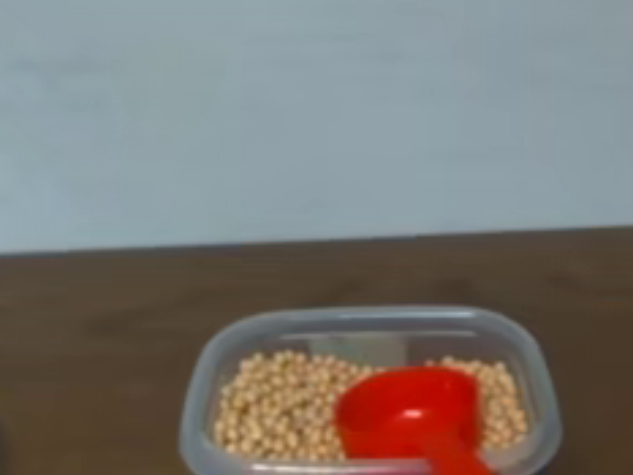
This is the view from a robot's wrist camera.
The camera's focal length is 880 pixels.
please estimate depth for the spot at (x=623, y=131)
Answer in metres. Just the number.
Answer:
0.625
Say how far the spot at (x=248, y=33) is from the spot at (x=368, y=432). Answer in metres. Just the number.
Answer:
0.310
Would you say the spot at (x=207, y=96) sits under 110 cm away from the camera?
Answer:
yes
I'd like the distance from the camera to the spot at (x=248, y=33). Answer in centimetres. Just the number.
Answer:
59.1
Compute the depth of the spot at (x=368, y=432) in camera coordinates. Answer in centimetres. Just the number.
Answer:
38.3
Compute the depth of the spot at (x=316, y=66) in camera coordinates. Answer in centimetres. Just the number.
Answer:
60.1
